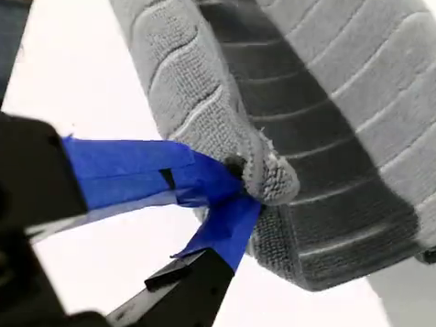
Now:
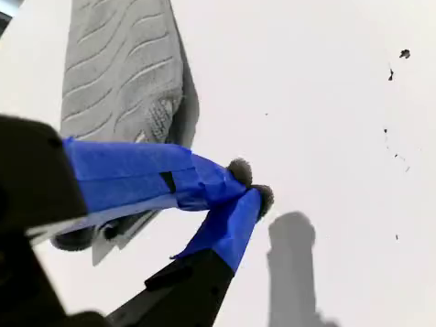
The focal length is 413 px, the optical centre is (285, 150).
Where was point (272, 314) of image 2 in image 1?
out of view
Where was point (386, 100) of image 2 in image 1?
out of view
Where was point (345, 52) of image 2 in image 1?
out of view
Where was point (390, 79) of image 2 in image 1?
out of view
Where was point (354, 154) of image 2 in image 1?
out of view
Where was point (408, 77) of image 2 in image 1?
out of view
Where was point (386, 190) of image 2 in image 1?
out of view
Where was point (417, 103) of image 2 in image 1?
out of view
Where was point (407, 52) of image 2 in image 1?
out of view
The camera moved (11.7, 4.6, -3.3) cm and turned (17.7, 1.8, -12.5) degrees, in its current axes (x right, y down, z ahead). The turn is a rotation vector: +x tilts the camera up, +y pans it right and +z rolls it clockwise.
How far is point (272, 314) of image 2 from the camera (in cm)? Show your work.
Same point in image 1: out of view, so can't triangulate
Depth ≈ 15.4 cm
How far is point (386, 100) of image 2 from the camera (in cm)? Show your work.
Same point in image 1: out of view, so can't triangulate
Depth ≈ 14.7 cm
